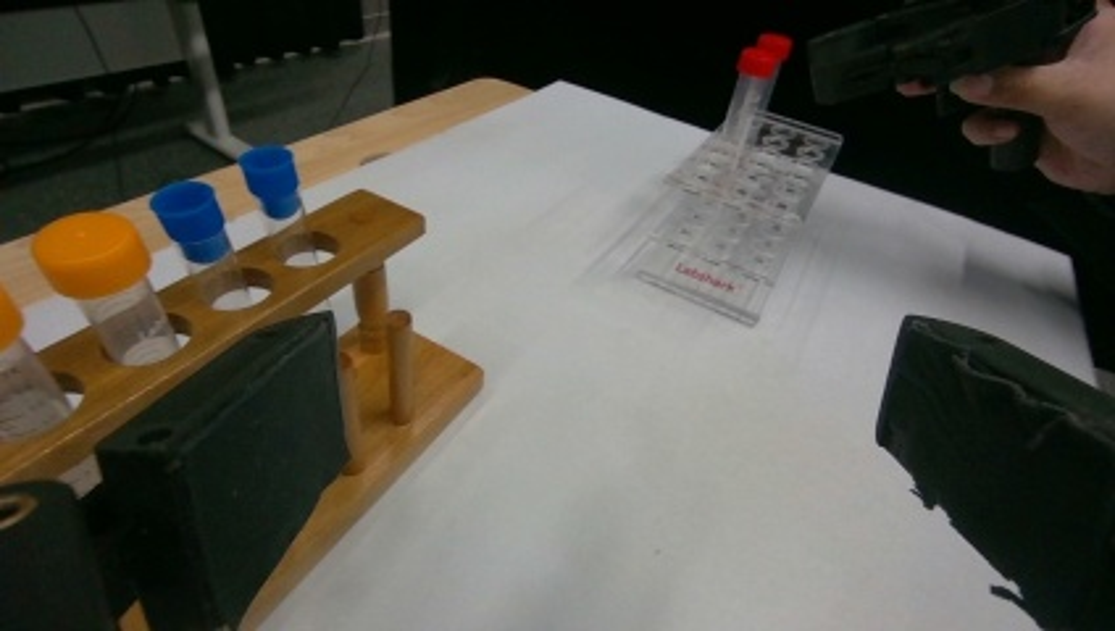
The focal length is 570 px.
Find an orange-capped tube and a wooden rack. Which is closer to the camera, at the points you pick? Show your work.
Orange-capped tube: pixel (90, 253), depth ≈ 13.1 cm
Wooden rack: pixel (395, 374), depth ≈ 22.0 cm
Compare the depths: 13.1 < 22.0
Answer: orange-capped tube
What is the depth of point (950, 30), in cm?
30.0
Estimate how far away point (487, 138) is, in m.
0.501
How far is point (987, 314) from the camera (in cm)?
38.8
